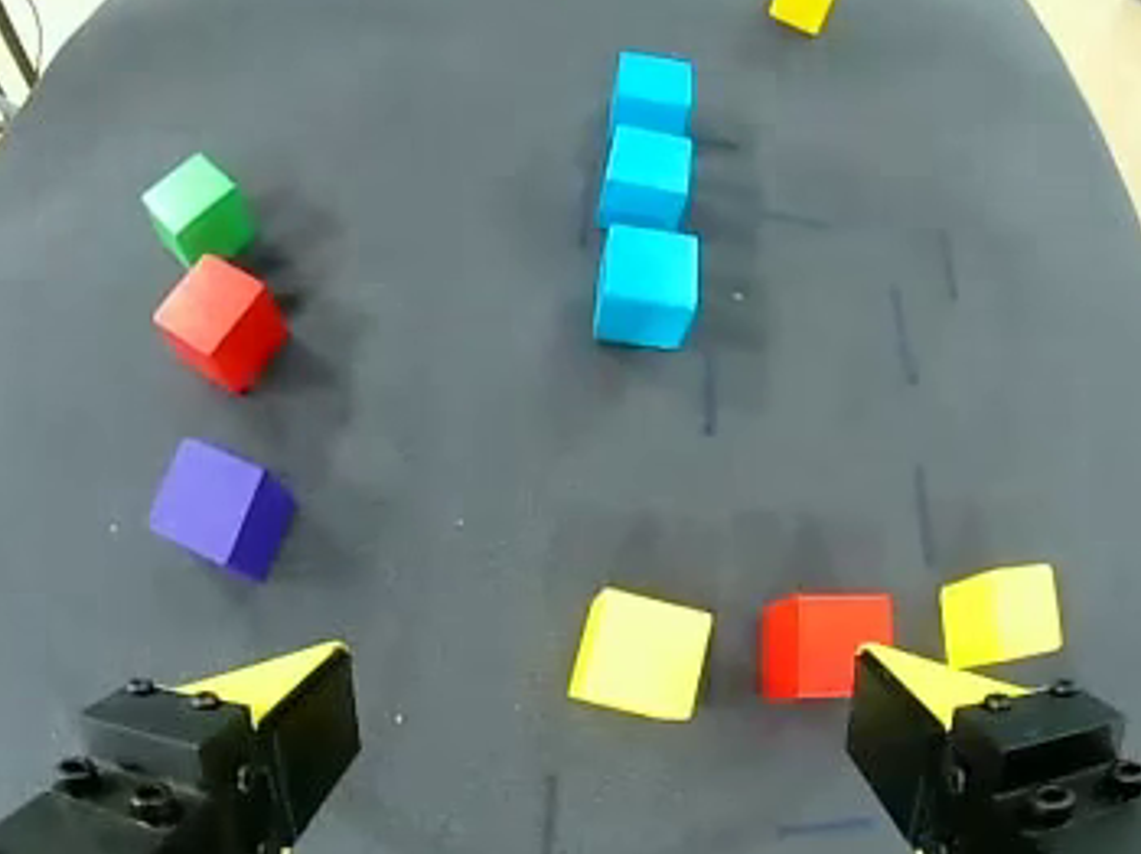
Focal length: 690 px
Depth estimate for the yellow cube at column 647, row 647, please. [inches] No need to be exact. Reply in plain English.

The estimated depth of the yellow cube at column 647, row 647 from the camera is 7 in.

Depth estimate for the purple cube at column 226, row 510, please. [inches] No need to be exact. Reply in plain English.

The estimated depth of the purple cube at column 226, row 510 from the camera is 7 in.

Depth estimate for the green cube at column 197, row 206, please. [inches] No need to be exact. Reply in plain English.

The estimated depth of the green cube at column 197, row 206 from the camera is 8 in.

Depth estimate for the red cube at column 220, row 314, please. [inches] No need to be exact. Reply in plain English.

The estimated depth of the red cube at column 220, row 314 from the camera is 7 in.

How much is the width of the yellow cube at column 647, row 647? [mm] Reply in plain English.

Side to side, the width of the yellow cube at column 647, row 647 is about 33 mm.

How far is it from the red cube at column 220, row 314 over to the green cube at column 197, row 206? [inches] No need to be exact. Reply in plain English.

Taking depth into account, the red cube at column 220, row 314 and the green cube at column 197, row 206 are 2 in apart.

